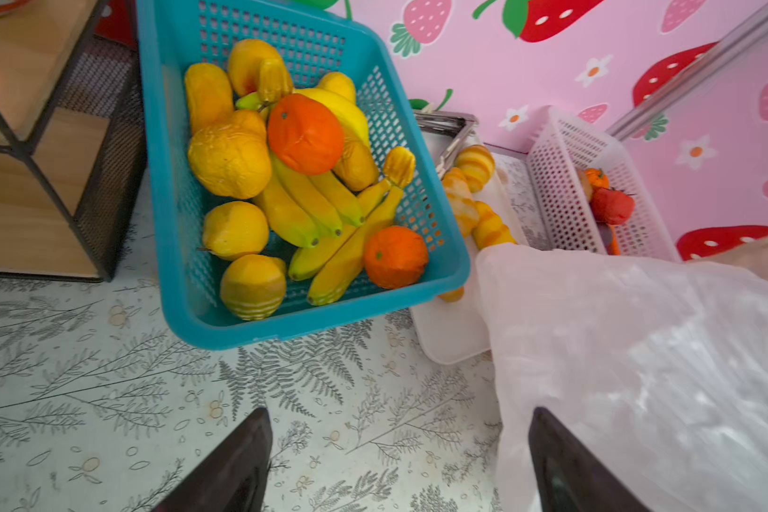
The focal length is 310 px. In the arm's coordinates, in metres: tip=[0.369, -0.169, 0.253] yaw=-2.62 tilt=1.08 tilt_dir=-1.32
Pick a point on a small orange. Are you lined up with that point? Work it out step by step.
Small orange: pixel (395, 258)
Where the gripper would land if it went straight down: (275, 443)
Gap right in the picture ≈ 0.076 m
Gap up in the picture ≈ 0.152 m
Picture right, in the arm's axes = (cos(yaw), sin(yaw)) = (cos(-2.62), sin(-2.62)) = (-0.867, -0.498)
Picture up, in the arm's axes = (-sin(yaw), cos(yaw)) = (0.498, -0.867)
Move = gap right × picture right + gap up × picture up = 0.076 × (-0.867, -0.498) + 0.152 × (0.498, -0.867) = (0.010, -0.170) m
Goal = tip + move = (0.369, -0.169) + (0.010, -0.170) = (0.379, -0.339) m
Length of the move = √(0.010² + (-0.170)²) = 0.170 m
Lined up (within 0.02 m)? 0.170 ≥ 0.02, so no
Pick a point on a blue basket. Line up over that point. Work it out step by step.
Blue basket: pixel (197, 12)
Where the gripper would land if it went straight down: (275, 443)
Gap right in the picture ≈ -0.164 m
Gap up in the picture ≈ 0.365 m
Picture right, in the arm's axes = (cos(yaw), sin(yaw)) = (cos(-2.62), sin(-2.62)) = (-0.867, -0.498)
Picture up, in the arm's axes = (-sin(yaw), cos(yaw)) = (0.498, -0.867)
Move = gap right × picture right + gap up × picture up = -0.164 × (-0.867, -0.498) + 0.365 × (0.498, -0.867) = (0.324, -0.235) m
Goal = tip + move = (0.369, -0.169) + (0.324, -0.235) = (0.693, -0.404) m
Length of the move = √(0.324² + (-0.235)²) = 0.400 m
Lined up to begin with (within 0.02 m)? 0.400 ≥ 0.02, so no
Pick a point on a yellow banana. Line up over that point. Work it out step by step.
Yellow banana: pixel (291, 222)
Where the gripper would land if it went straight down: (275, 443)
Gap right in the picture ≈ -0.028 m (measured parallel to the ground, though from here the point appears right of the landing spot)
Gap up in the picture ≈ 0.174 m
Picture right, in the arm's axes = (cos(yaw), sin(yaw)) = (cos(-2.62), sin(-2.62)) = (-0.867, -0.498)
Picture up, in the arm's axes = (-sin(yaw), cos(yaw)) = (0.498, -0.867)
Move = gap right × picture right + gap up × picture up = -0.028 × (-0.867, -0.498) + 0.174 × (0.498, -0.867) = (0.111, -0.137) m
Goal = tip + move = (0.369, -0.169) + (0.111, -0.137) = (0.480, -0.306) m
Length of the move = √(0.111² + (-0.137)²) = 0.176 m
Lined up to begin with (within 0.02 m)? 0.176 ≥ 0.02, so no
